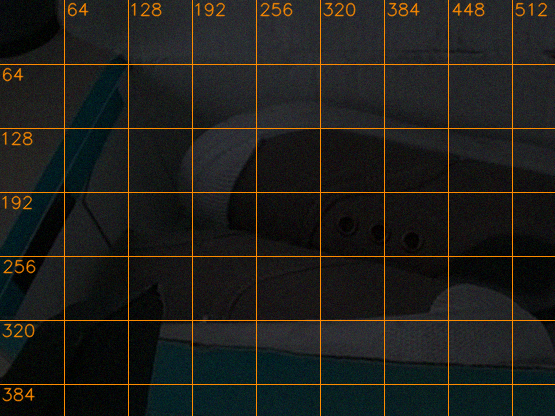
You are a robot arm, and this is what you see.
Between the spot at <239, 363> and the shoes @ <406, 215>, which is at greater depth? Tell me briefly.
The shoes @ <406, 215> is more distant.

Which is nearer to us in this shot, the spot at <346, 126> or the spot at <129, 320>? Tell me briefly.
Going with the spot at <129, 320>.

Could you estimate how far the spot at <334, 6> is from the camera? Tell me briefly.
Estimated at 25.5 centimeters.

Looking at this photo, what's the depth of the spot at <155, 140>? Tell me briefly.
About 28.7 centimeters from the camera.

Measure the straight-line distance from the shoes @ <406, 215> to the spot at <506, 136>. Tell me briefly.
I get 5.8 centimeters.

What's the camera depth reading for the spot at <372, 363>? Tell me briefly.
Estimated at 16.9 centimeters.

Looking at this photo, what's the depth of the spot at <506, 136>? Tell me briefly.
Roughly 25.4 centimeters from the viewpoint.

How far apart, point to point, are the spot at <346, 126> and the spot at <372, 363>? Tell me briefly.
Estimated: 10.6 centimeters.

